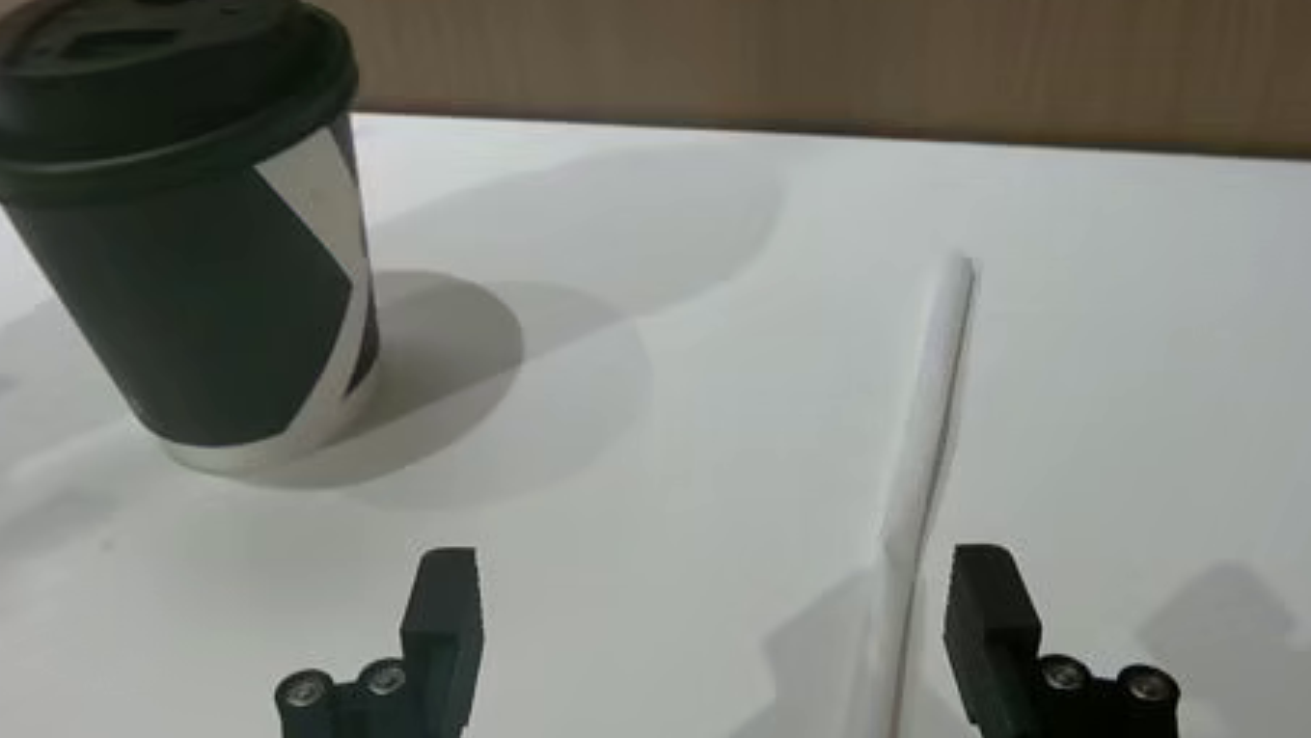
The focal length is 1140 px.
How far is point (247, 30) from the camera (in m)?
0.243
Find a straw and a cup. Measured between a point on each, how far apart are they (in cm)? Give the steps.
Straw: pixel (924, 403), depth ≈ 29.5 cm
Cup: pixel (186, 224), depth ≈ 23.8 cm
Gap in the image plane ≈ 17.4 cm
Depth gap = 29.5 − 23.8 = 5.7 cm
Distance = √(gap in the image plane² + depth gap²) = √(17.4² + 5.7²) = 18.3 cm
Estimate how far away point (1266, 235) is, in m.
0.341
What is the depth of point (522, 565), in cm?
25.9
